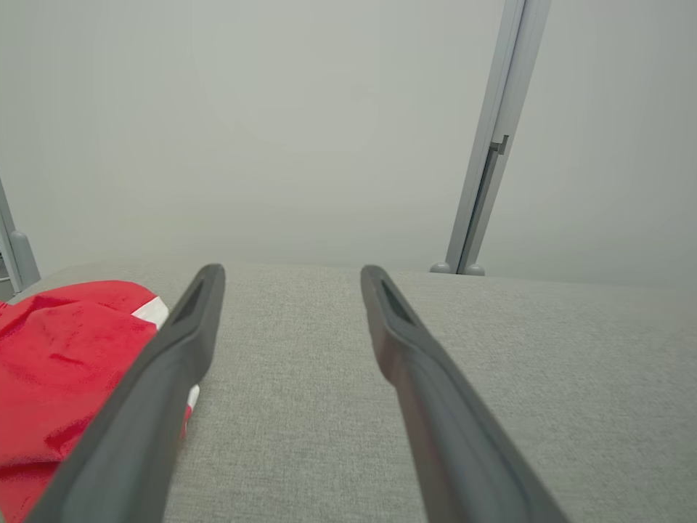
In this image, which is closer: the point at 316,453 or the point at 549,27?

The point at 316,453

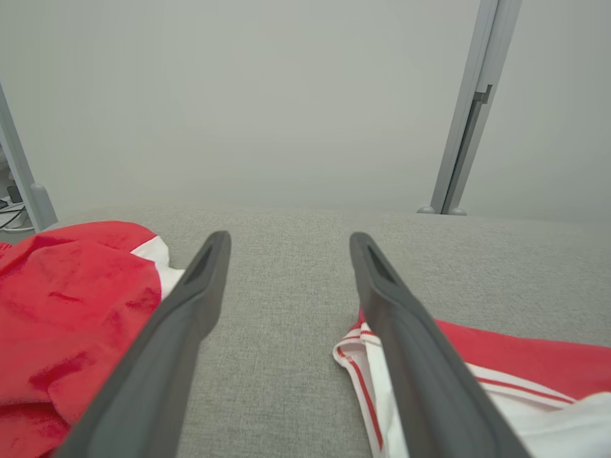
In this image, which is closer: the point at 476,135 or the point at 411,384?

The point at 411,384

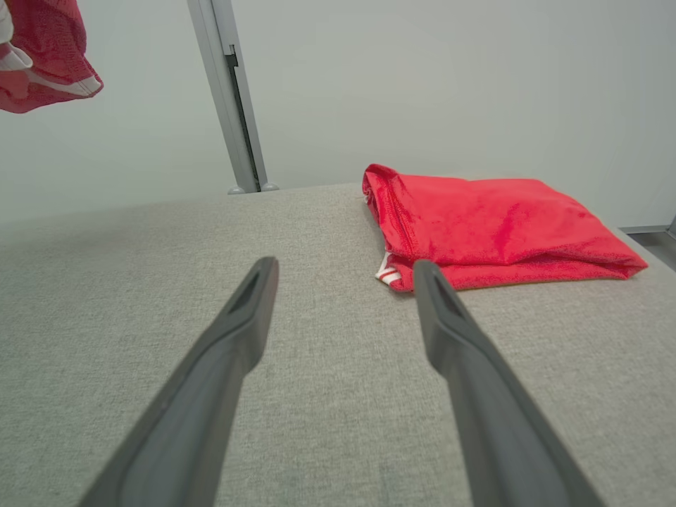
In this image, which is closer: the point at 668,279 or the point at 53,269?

The point at 668,279

